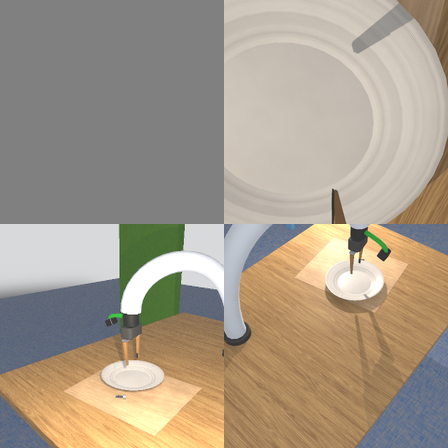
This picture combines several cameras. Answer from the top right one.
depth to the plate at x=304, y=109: 7.5 in.
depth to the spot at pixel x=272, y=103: 7.3 in.
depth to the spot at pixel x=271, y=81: 7.1 in.
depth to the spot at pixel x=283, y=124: 7.6 in.
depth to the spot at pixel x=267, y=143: 7.9 in.
